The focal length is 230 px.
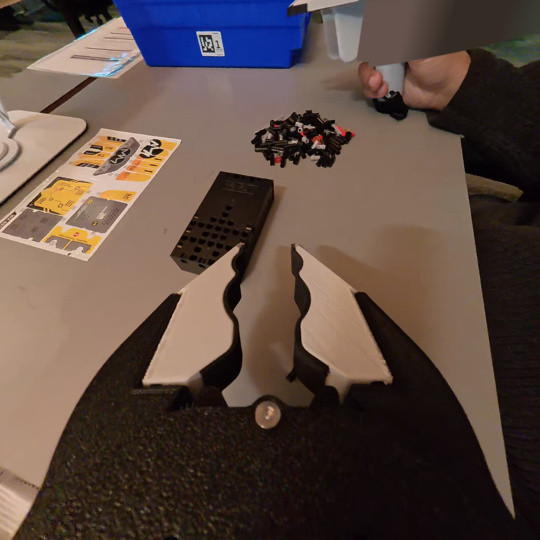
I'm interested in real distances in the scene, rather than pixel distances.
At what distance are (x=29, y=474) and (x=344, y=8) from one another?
1.455 feet

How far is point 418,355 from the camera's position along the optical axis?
0.070 meters

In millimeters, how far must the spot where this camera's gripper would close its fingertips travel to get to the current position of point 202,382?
102

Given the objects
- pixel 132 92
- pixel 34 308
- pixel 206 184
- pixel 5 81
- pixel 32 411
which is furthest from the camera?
pixel 5 81

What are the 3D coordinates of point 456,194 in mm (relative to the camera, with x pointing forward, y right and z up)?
(229, 188, 77)

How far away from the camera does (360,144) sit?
0.276m

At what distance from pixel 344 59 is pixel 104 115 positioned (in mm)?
342

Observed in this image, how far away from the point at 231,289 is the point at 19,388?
18.9 cm

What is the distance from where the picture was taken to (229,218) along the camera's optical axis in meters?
0.197

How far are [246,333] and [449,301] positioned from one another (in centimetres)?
15.9

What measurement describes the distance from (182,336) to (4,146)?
419 mm

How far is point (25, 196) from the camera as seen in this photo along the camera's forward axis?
10.28 inches

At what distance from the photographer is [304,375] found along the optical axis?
7.6cm

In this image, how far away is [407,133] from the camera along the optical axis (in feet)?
0.923

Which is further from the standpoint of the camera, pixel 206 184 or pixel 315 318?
pixel 206 184

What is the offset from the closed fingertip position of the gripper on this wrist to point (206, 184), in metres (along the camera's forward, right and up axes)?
(0.103, -0.072, 0.082)

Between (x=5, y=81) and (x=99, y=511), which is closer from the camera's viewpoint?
(x=99, y=511)

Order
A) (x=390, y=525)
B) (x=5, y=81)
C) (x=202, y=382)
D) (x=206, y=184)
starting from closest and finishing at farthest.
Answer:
(x=390, y=525)
(x=202, y=382)
(x=206, y=184)
(x=5, y=81)

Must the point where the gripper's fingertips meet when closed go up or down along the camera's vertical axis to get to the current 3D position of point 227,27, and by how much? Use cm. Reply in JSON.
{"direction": "up", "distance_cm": 35.7}

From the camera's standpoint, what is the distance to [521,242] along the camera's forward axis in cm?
18.3

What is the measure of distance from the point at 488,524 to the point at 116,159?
1.262 feet

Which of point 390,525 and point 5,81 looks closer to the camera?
point 390,525

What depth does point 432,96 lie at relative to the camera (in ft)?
0.912

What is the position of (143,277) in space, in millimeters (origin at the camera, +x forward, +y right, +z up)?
(201, -113, -6)

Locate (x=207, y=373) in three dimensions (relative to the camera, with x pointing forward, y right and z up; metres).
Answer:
(0.065, -0.018, -0.030)

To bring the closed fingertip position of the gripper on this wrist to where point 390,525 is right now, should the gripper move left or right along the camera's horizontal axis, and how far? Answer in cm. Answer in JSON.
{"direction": "right", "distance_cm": 2.0}

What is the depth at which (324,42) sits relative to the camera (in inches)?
16.91
